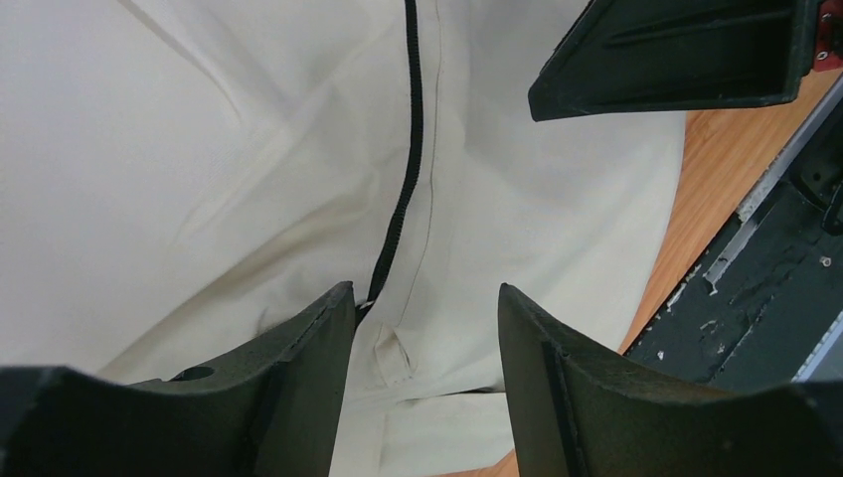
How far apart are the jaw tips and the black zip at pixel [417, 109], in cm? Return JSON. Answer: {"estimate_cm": 8.8}
